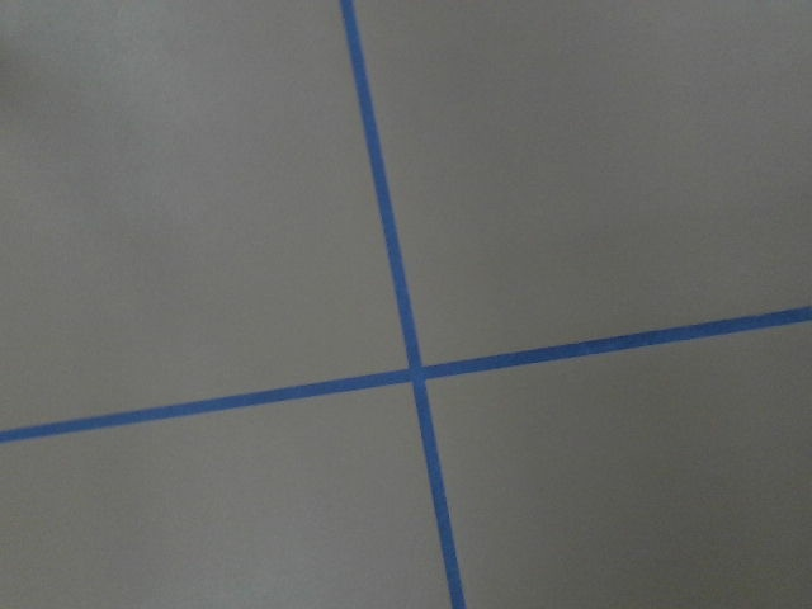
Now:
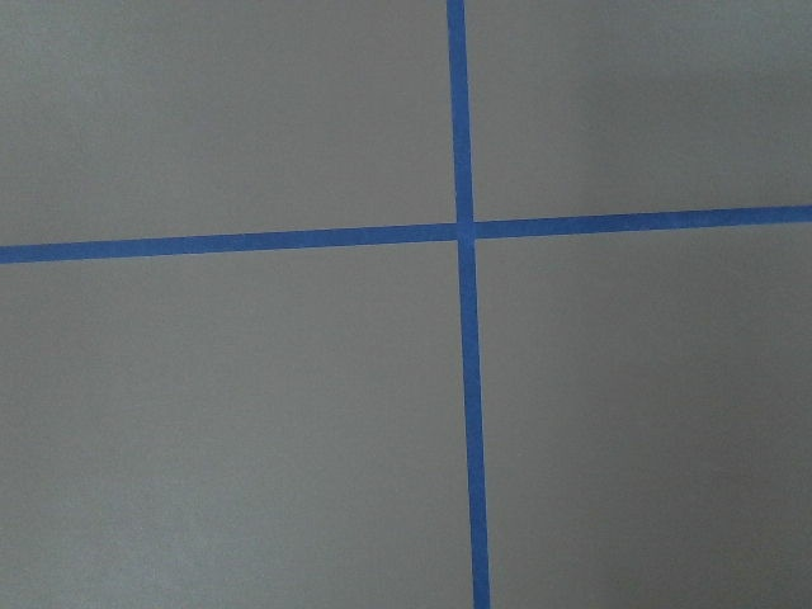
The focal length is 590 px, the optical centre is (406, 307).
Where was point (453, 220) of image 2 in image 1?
[406, 367]
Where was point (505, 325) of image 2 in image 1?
[458, 446]
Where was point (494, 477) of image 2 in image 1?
[465, 573]
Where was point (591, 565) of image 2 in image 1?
out of view
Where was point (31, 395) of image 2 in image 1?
[107, 528]
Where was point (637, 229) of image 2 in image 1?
[555, 358]
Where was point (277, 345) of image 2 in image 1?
[282, 477]
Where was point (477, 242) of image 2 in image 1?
[427, 382]
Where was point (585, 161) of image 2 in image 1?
[504, 309]
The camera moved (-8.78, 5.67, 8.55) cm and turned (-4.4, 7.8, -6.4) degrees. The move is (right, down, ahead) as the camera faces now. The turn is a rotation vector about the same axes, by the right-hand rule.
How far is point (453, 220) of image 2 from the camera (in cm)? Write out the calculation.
Match in image 1: (406, 367)
Lens distortion: small
Corrected for the turn = (406, 367) rotated by (4.4, -7.8, 6.4) degrees = (321, 317)
Shift in x = 321 - 453 = -132 px
Pixels from centre = 321 - 406 = -85 px
Depth = (focal length * move right - pixels from centre * move ahead) / shift = (590 * (-8.78) - (-85) * 8.55) / (-132) = (-5180.2 - (-726.75)) / (-132) = -4453.45 / (-132) = 33.7 cm
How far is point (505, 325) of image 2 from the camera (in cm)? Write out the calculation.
Match in image 1: (458, 446)
Lens distortion: small
Corrected for the turn = (458, 446) rotated by (4.4, -7.8, 6.4) degrees = (364, 399)
Shift in x = 364 - 505 = -141 px
Pixels from centre = 364 - 406 = -42 px
Depth = (focal length * move right - pixels from centre * move ahead) / shift = (590 * (-8.78) - (-42) * 8.55) / (-141) = (-5180.2 - (-359.1)) / (-141) = -4821.1 / (-141) = 34.2 cm
